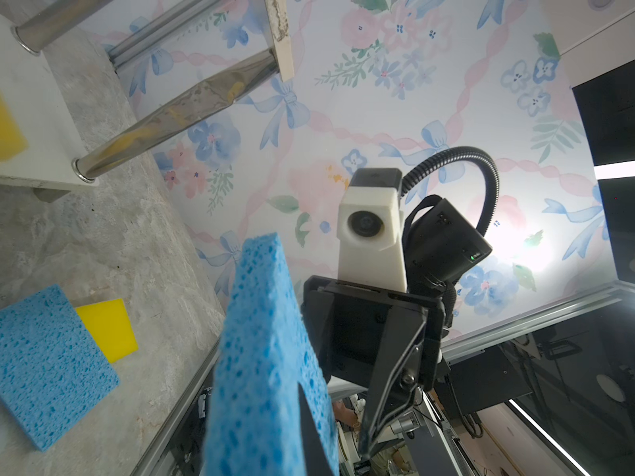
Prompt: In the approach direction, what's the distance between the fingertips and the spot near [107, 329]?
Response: Roughly 7.5 inches.

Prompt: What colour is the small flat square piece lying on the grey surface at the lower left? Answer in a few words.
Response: Bright yellow

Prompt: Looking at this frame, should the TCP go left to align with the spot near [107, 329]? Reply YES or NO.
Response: YES.

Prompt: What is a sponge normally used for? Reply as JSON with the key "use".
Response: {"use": "cleaning and wiping surfaces"}

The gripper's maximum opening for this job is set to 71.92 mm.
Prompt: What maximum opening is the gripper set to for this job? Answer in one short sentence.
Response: The gripper's maximum opening is set to 71.92 mm.

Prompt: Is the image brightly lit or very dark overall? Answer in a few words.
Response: Brightly lit

